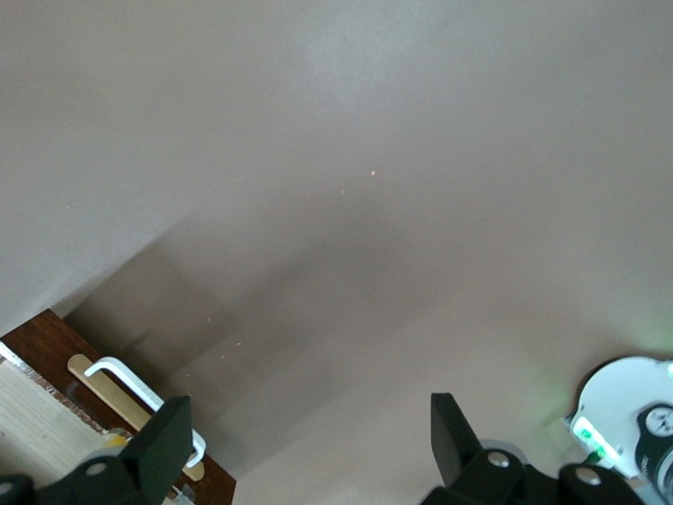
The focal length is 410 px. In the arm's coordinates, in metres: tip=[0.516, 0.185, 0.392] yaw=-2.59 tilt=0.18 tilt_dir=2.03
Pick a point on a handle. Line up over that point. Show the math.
Handle: pixel (125, 379)
Going straight down, the gripper lands at: (332, 212)
Gap right in the image ≈ -0.227 m
Gap up in the image ≈ -0.155 m
Image right, in the arm's axes = (cos(yaw), sin(yaw)) = (cos(-2.59), sin(-2.59)) = (-0.852, -0.524)
Image up, in the arm's axes = (-sin(yaw), cos(yaw)) = (0.524, -0.852)
Move = gap right × image right + gap up × image up = -0.227 × (-0.852, -0.524) + (-0.155) × (0.524, -0.852) = (0.112, 0.251) m
Target = tip + move = (0.516, 0.185) + (0.112, 0.251) = (0.628, 0.436) m
Length of the move = √(0.112² + 0.251²) = 0.275 m
Lined up to begin with (within 0.02 m)? 0.275 ≥ 0.02, so no
